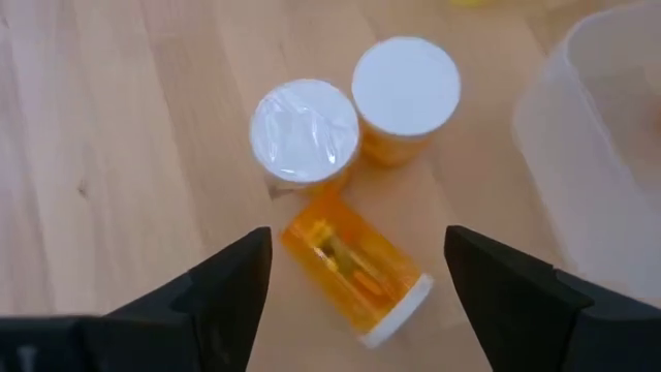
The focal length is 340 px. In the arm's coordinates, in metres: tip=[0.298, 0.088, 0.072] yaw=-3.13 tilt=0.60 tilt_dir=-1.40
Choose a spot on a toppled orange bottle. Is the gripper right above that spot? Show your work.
Toppled orange bottle: at (355, 266)
Going straight down, the gripper lands at: (365, 249)
Error right in the image ~ -0.005 m
Error up in the image ~ -0.008 m
Image right, in the arm's axes = (cos(yaw), sin(yaw)) = (cos(-3.13), sin(-3.13)) = (-1.000, -0.012)
Image up, in the arm's axes = (-sin(yaw), cos(yaw)) = (0.012, -1.000)
Move = error right * image right + error up * image up = -0.005 * (-1.000, -0.012) + (-0.008) * (0.012, -1.000) = (0.005, 0.008) m
New position = tip + move = (0.298, 0.088) + (0.005, 0.008) = (0.303, 0.096) m
Distance to move = sqrt(0.005**2 + 0.008**2) = 0.009 m
Lined up (within 0.02 m)? 0.009 < 0.02, so yes
